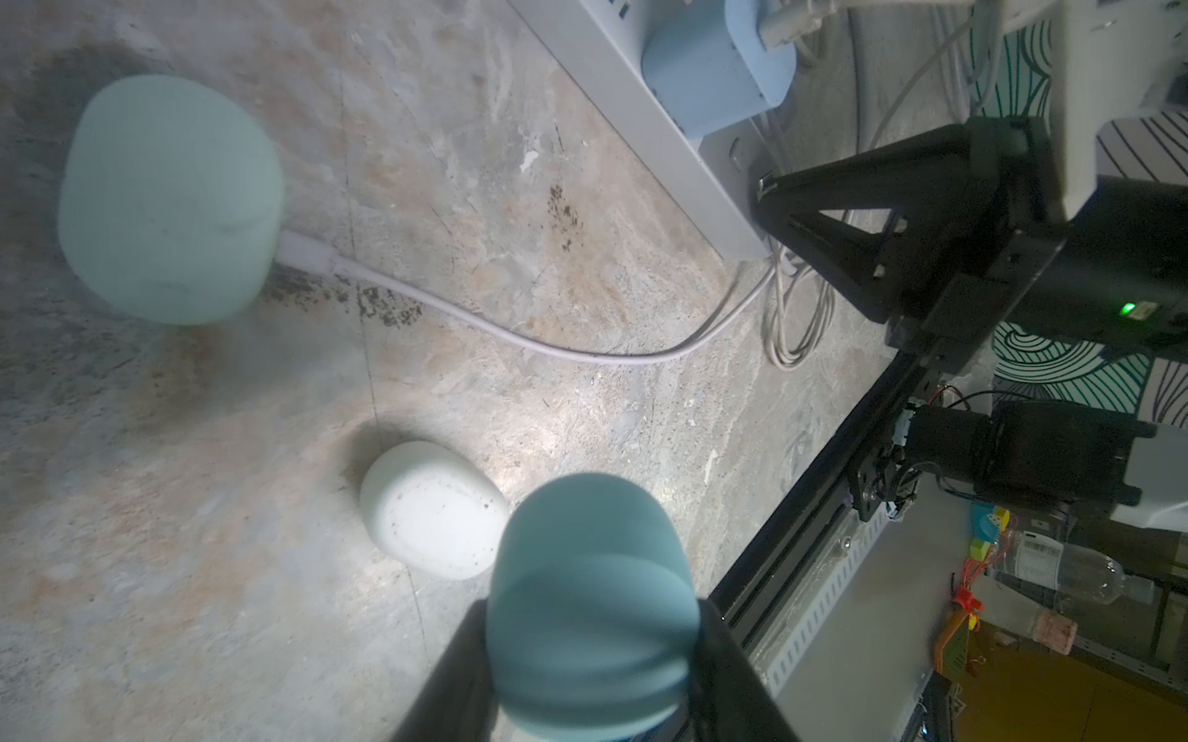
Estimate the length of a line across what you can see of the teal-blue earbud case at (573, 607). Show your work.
Actual size ~ 3.9 cm
Edges: (486, 607), (698, 607)
Size in pixels = 698 - 486 = 212 px
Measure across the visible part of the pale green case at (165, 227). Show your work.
Actual size ~ 6.0 cm
Edges: (145, 319), (198, 83)
Size in pixels = sqrt((198 - 145)**2 + (319 - 83)**2) = 242 px
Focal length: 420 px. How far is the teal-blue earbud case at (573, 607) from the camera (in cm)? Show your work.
Depth = focal length * actual size / size in pixels = 420 * 3.9 / 212 = 7.7 cm
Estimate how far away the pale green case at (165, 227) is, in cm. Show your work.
Depth = focal length * actual size / size in pixels = 420 * 6.0 / 242 = 10.4 cm
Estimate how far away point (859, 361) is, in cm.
37.2
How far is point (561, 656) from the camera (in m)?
0.076
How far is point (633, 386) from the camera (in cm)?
23.6
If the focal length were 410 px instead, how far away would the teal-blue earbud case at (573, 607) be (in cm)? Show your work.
Depth = focal length * actual size / size in pixels = 410 * 3.9 / 212 = 7.5 cm
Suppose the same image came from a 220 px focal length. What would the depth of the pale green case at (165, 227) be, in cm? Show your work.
Depth = focal length * actual size / size in pixels = 220 * 6.0 / 242 = 5.5 cm
